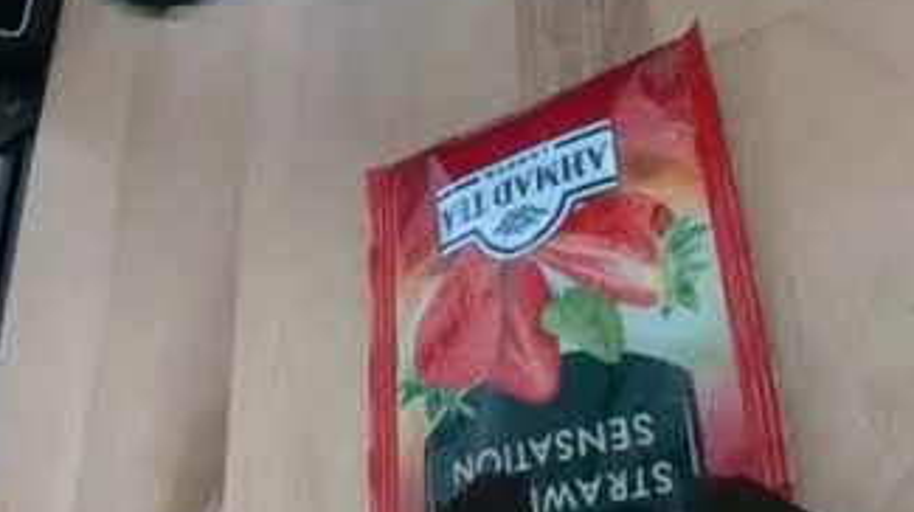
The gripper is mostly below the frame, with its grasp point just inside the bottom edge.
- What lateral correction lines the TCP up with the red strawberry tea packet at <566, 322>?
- 0.2 inches left to line up with the red strawberry tea packet at <566, 322>.
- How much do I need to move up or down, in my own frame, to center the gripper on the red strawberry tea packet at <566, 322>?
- Jog 0.5 inches up.
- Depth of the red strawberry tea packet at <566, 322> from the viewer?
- The depth is 5.0 inches.
